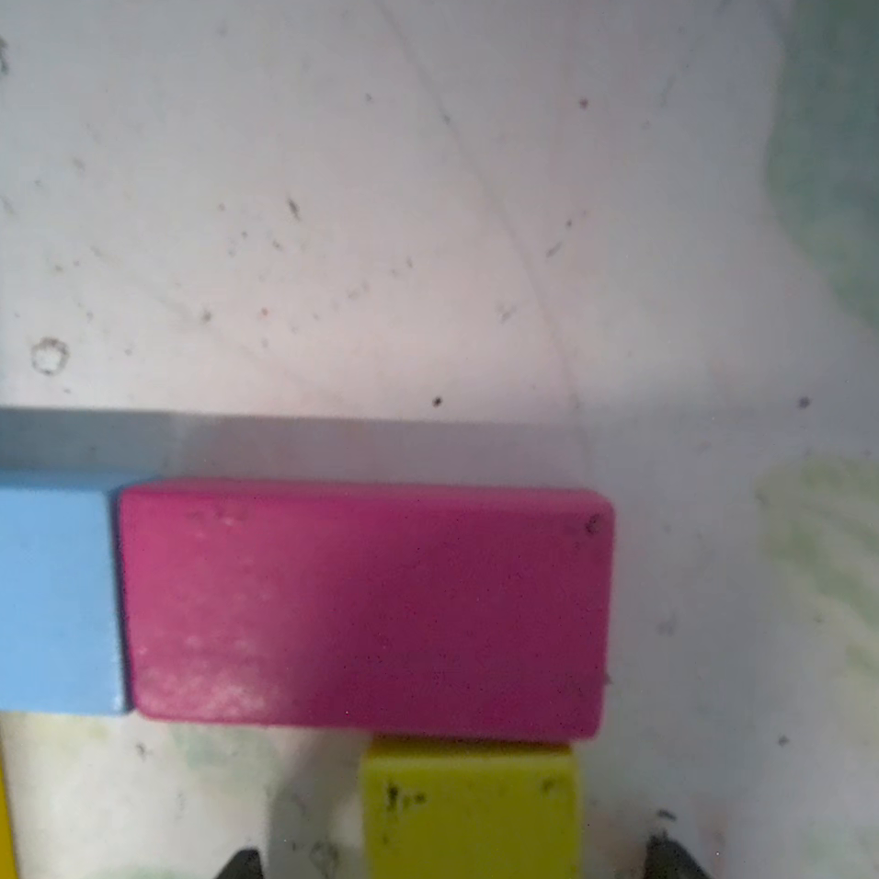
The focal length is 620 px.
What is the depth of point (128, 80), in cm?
7.9
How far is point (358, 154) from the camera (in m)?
0.080
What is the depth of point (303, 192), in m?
0.081
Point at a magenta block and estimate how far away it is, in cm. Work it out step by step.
Pixel: (405, 610)
Endpoints: (124, 602), (607, 617)
Size in pixels = √((607 − 124)² + (617 − 602)²) = 483 px
Real size ≈ 5.9 cm
Distance from the camera = focal length × real size / size in pixels = 620 × 5.9 / 483 = 7.6 cm
